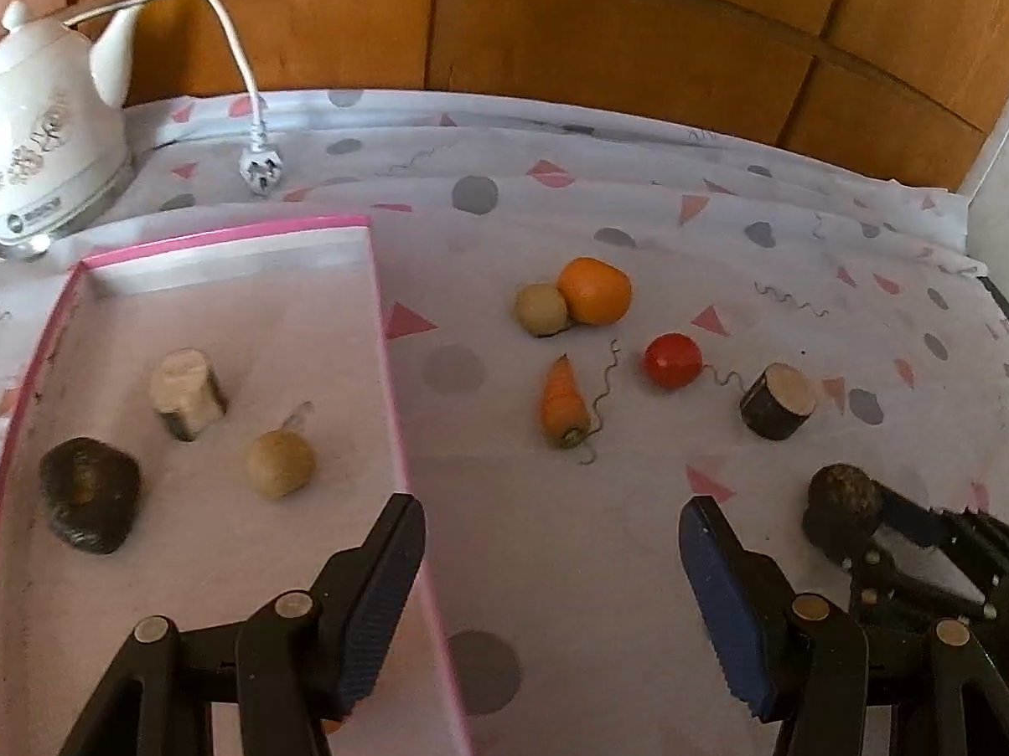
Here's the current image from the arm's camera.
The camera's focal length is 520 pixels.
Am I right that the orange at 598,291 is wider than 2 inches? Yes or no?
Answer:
No
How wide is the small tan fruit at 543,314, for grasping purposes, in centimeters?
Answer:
2.7 centimeters
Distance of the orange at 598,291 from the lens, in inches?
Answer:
10.4 inches
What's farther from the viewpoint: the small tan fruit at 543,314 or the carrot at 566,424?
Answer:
The small tan fruit
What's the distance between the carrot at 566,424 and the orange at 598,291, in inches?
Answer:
3.2 inches
